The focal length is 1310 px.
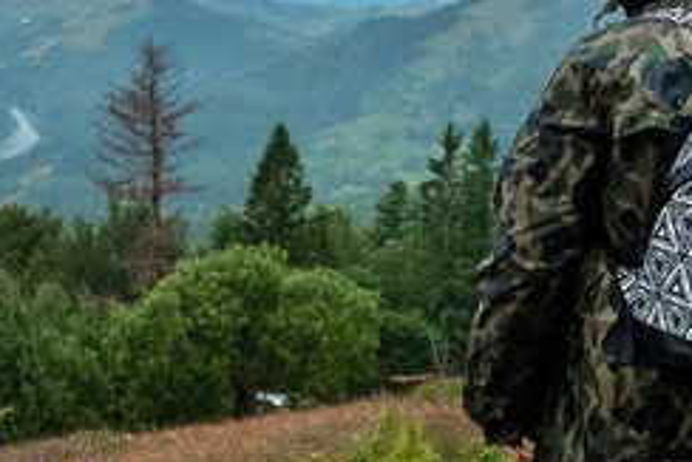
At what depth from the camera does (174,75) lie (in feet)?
192

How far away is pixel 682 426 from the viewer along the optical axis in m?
2.71

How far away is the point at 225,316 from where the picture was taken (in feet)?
150

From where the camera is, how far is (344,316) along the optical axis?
48.0 meters

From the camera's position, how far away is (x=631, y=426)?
271cm

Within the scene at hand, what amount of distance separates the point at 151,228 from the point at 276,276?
9290 millimetres

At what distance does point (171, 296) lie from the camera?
4622 centimetres

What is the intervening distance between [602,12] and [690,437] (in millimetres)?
948

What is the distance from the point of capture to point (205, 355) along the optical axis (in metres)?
45.7

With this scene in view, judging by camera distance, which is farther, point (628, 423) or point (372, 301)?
point (372, 301)

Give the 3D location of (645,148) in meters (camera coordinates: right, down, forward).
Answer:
(0.61, -0.17, 2.66)

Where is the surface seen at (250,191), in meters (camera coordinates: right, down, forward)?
(-5.20, -2.17, 71.23)

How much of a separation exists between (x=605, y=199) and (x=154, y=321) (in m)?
43.6

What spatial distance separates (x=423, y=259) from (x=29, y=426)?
3170 centimetres

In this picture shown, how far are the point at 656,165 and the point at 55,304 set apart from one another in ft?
192

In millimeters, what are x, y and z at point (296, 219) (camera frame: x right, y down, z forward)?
(-2730, -623, 71461)

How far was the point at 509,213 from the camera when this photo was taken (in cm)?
273

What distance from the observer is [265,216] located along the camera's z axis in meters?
71.1

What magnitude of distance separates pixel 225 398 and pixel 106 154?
603 inches
